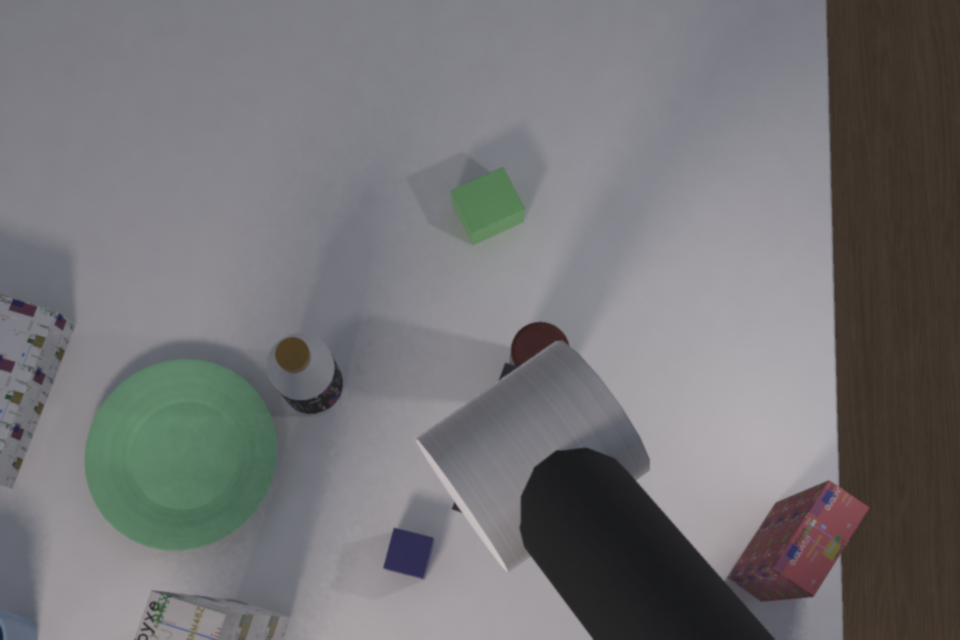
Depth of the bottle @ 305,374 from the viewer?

42.9 inches

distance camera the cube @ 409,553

44.9 inches

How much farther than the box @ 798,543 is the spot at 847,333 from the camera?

46.1 inches

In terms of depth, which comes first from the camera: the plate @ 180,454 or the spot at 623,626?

The spot at 623,626

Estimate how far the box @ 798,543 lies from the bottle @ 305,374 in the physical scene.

17.5 inches

